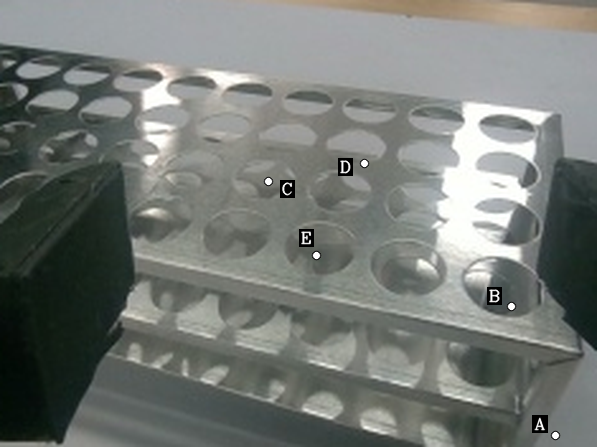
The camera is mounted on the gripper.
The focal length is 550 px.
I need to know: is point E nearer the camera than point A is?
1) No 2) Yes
2
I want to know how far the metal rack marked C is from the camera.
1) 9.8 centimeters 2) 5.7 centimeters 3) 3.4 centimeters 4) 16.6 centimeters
4
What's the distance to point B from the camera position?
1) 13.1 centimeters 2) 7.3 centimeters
1
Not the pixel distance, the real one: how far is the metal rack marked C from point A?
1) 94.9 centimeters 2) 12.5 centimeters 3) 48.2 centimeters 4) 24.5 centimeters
2
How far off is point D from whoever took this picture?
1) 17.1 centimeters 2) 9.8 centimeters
1
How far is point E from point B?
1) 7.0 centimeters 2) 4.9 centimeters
2
